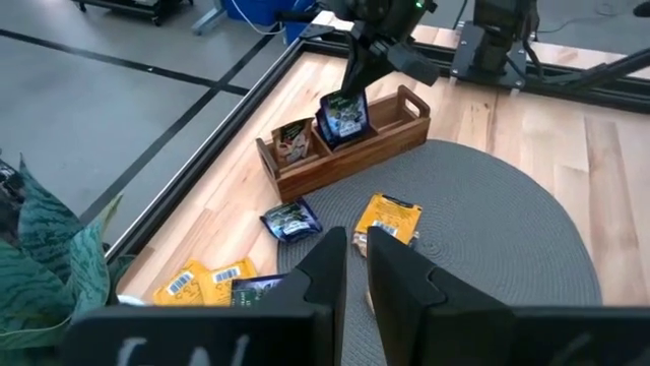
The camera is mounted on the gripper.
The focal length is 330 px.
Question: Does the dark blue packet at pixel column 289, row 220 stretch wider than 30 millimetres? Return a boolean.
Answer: True

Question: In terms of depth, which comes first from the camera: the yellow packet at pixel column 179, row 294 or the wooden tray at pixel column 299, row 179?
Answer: yellow packet

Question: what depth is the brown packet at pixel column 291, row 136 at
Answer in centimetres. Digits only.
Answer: 45.2

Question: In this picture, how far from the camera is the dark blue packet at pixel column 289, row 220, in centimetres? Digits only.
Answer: 41.7

